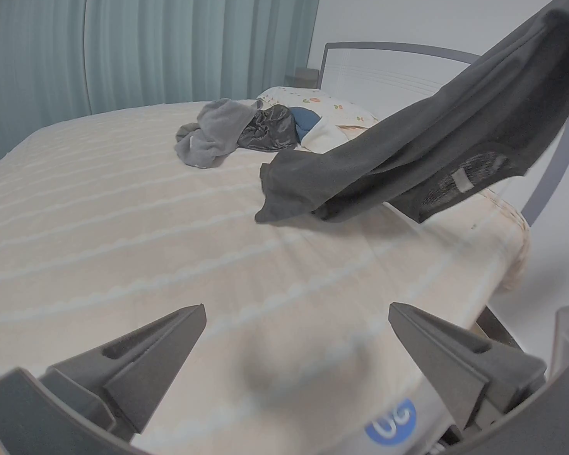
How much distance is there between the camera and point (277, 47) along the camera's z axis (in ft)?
4.026

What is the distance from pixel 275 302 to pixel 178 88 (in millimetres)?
1595

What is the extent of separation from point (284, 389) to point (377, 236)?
250 millimetres

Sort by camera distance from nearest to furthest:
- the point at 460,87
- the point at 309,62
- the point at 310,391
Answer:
the point at 460,87 < the point at 310,391 < the point at 309,62

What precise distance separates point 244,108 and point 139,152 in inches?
11.87

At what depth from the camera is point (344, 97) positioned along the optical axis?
1.032m

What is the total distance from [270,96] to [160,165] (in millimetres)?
931

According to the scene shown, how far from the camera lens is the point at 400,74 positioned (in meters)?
0.665

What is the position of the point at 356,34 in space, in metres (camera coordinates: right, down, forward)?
(0.409, -1.135, 0.819)

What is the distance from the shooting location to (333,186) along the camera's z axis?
8.39 inches

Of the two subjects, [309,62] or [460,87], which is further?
[309,62]

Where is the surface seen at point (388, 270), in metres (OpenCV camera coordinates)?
(0.142, 0.062, 0.252)

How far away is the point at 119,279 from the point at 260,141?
44.5cm

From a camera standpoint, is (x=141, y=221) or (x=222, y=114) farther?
(x=222, y=114)

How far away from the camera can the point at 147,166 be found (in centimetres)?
39.0

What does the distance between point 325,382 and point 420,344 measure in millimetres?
132

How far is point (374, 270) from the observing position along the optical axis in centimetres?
25.2

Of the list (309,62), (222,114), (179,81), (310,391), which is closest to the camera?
(310,391)

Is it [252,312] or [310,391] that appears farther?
[252,312]

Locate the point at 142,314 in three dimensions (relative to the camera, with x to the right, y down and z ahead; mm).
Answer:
(-148, 93, 177)

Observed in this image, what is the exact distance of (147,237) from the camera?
0.252 meters

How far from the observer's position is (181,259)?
0.774 ft

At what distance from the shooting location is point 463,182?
0.194 metres
